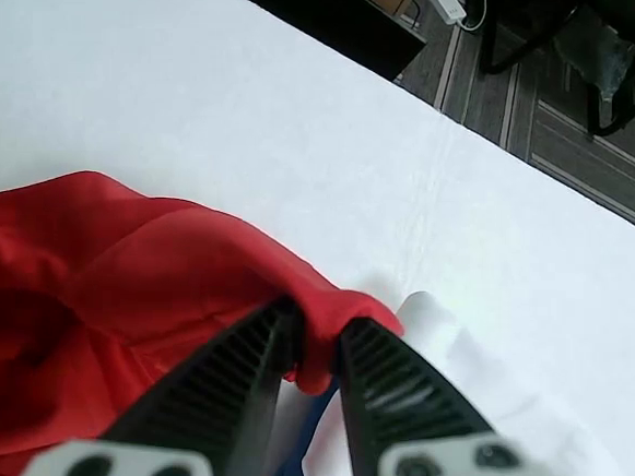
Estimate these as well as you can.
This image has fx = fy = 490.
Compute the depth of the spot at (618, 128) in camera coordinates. Around 1514 mm
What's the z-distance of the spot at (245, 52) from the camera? Around 327 mm
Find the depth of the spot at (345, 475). Around 188 mm
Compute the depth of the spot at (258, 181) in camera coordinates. Around 295 mm
